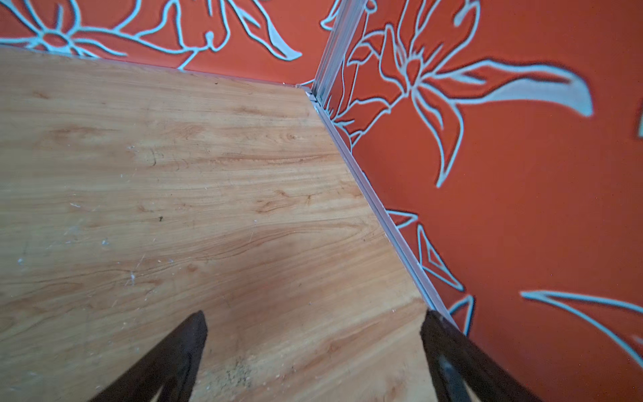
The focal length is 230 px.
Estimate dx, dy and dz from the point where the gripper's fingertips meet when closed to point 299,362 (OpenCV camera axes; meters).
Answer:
(-0.012, 0.095, 0.114)

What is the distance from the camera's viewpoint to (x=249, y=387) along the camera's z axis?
186 millimetres

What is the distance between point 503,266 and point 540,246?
1.90 inches

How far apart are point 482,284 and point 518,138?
18.7 cm

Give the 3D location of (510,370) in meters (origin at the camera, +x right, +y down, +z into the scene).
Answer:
(0.262, 0.220, 0.299)

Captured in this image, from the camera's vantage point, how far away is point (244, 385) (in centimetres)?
18.6

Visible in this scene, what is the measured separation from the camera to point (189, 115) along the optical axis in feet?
1.115

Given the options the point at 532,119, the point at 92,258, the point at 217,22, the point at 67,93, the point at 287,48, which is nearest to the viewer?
the point at 92,258

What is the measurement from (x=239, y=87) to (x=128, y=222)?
0.975 feet

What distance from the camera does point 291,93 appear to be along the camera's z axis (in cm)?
48.0

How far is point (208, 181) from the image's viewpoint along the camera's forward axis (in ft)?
0.935

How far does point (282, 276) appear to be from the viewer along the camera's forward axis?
0.249 m

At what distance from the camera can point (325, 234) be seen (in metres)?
0.303

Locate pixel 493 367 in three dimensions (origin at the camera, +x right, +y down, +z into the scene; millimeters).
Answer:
(51, 46, 64)

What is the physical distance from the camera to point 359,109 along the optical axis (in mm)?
480

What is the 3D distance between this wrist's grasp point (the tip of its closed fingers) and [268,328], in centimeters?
14.6

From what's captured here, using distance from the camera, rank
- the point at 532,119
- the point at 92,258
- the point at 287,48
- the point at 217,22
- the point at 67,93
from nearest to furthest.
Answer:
the point at 92,258 < the point at 532,119 < the point at 67,93 < the point at 217,22 < the point at 287,48

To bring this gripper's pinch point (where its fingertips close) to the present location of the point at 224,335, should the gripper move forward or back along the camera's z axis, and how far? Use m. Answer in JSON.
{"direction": "forward", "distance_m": 0.106}

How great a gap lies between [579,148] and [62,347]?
1.573ft

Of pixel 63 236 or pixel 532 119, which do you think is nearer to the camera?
pixel 63 236

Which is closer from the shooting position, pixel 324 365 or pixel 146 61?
pixel 324 365

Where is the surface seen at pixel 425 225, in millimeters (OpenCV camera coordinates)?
(188, 49, 380)

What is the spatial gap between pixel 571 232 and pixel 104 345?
0.444 m

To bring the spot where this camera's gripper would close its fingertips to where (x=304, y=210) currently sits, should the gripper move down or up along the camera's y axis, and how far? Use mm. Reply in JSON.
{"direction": "up", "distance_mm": 30}

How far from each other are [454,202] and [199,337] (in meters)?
0.358

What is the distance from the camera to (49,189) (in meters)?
0.217

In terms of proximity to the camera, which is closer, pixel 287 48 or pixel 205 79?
pixel 205 79
